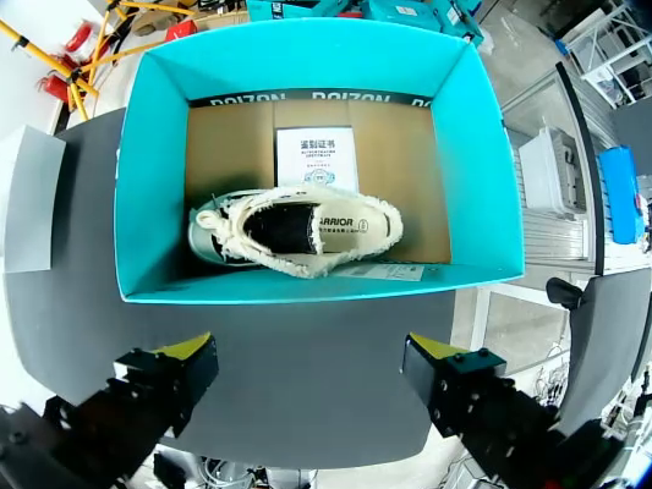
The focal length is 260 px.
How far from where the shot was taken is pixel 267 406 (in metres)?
0.343

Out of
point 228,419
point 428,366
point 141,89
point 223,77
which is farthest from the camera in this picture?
point 228,419

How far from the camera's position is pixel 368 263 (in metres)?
0.323

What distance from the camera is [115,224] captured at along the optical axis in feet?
0.587

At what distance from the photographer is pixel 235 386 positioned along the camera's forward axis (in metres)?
0.339

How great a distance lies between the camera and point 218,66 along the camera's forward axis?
249 mm

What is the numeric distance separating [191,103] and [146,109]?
0.122 metres

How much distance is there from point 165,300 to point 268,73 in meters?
0.295

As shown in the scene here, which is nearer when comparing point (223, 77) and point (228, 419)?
point (223, 77)

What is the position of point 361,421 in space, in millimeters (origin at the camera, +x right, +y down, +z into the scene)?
(63, 293, 353)

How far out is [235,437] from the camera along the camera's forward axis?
1.109ft

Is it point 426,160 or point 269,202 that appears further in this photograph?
point 426,160

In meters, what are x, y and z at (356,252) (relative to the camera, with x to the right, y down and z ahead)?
(0.035, 0.009, 0.296)

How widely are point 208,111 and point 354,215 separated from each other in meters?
0.277

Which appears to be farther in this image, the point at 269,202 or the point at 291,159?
the point at 291,159

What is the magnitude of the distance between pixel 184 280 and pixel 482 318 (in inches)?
48.29

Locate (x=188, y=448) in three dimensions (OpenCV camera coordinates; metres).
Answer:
(-0.262, 0.400, 0.330)

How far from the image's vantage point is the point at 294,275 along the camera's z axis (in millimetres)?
239

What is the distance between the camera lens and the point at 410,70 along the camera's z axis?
275mm

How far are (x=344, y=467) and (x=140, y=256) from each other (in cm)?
49.5

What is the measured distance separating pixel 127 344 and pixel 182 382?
0.411 metres

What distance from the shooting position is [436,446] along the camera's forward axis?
3.569 feet

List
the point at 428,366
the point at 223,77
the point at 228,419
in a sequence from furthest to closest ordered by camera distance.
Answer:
the point at 228,419 > the point at 223,77 > the point at 428,366
